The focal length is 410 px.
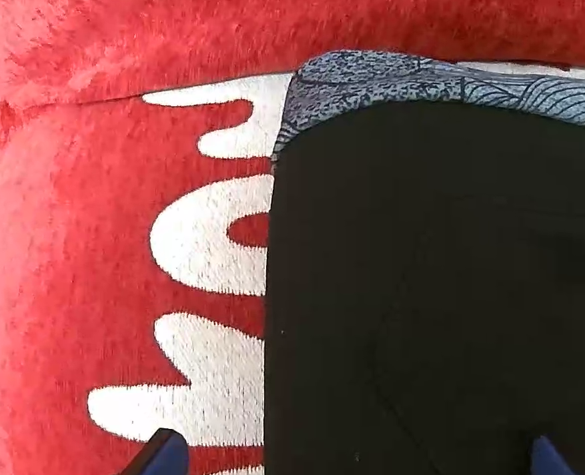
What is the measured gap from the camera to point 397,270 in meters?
0.113

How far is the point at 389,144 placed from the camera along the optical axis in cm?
12.8

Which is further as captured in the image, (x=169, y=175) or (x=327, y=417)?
(x=169, y=175)

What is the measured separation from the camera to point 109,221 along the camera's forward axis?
0.704 feet

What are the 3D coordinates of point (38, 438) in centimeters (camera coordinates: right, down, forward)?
(-14.2, 9.7, 17.2)

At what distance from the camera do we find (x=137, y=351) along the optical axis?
182 mm

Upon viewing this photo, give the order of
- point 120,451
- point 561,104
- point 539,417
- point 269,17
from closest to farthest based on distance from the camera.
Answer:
1. point 539,417
2. point 561,104
3. point 120,451
4. point 269,17

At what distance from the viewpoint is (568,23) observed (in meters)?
0.166

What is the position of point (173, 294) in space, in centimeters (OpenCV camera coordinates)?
(-5.8, 2.5, 19.1)

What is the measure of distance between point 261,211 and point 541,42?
17.8 cm

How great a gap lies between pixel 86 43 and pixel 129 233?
0.140 metres

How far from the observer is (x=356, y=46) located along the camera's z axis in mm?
209

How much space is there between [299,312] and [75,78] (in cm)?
24.1

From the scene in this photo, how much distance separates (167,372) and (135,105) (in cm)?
17.0

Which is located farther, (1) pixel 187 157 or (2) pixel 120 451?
(1) pixel 187 157

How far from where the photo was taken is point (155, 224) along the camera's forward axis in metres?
0.208

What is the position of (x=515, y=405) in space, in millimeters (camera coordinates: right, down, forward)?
(60, 44, 93)

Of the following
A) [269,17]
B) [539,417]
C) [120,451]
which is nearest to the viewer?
[539,417]

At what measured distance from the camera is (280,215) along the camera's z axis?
0.133 metres

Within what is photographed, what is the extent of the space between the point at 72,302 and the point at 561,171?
231 mm

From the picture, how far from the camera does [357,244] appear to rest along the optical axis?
118 mm

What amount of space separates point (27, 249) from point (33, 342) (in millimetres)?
58
